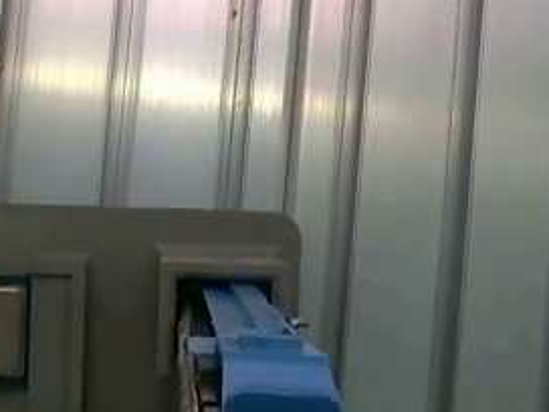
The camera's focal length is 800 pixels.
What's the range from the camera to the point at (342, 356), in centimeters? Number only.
28.5
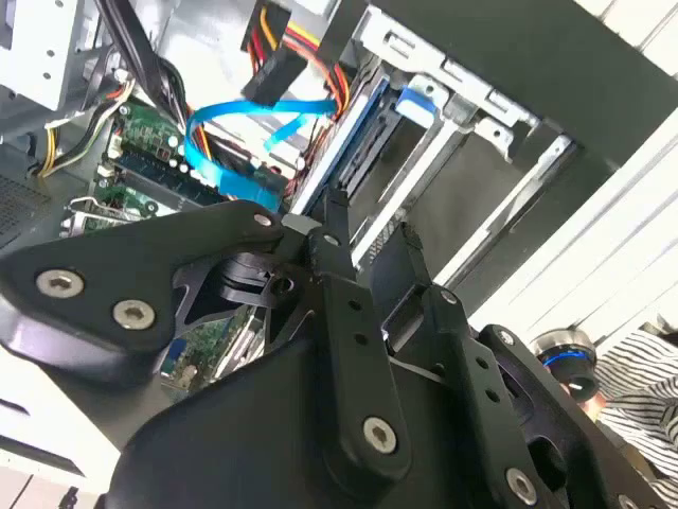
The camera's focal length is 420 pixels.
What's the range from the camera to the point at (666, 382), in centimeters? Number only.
68.6
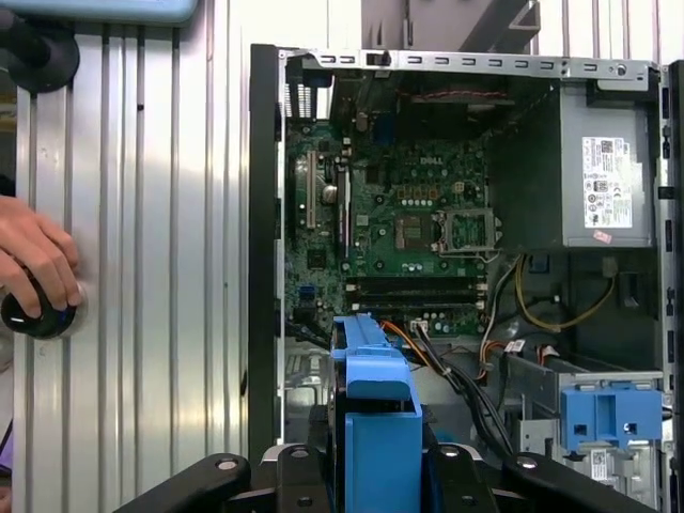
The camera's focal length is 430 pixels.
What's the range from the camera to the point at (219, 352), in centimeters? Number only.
48.9
